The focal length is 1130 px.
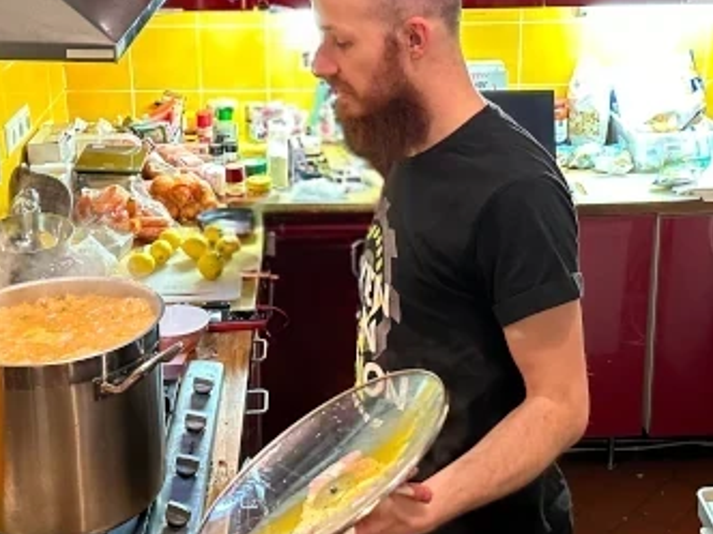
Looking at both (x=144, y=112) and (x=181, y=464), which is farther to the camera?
(x=144, y=112)

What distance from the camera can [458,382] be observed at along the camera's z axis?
1566mm

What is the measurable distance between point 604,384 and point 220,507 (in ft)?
7.10

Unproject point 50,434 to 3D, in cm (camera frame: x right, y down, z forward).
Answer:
(-38, 21, 144)

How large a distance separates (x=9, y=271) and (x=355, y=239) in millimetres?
981

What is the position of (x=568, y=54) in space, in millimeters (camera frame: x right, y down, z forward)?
(659, -662, 3469)

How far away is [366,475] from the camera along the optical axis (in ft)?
3.69

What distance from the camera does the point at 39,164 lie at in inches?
117

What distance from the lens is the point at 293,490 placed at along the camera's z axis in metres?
1.22

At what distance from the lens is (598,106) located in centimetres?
335

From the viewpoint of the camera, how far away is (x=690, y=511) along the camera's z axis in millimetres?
3150

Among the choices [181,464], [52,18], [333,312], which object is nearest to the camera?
[52,18]

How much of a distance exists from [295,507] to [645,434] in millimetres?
2357

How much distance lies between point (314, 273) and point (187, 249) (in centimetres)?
56

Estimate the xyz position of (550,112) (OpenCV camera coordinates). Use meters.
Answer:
(0.55, -0.44, 3.14)

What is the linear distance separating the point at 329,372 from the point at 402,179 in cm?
171

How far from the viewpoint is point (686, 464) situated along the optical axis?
3.38 metres

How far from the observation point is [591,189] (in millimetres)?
3112

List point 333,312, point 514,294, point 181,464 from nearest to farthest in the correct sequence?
point 514,294 < point 181,464 < point 333,312

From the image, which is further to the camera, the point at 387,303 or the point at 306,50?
the point at 306,50

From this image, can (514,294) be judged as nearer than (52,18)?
No

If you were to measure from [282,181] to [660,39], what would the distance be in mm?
1284

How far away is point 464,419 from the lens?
157 centimetres
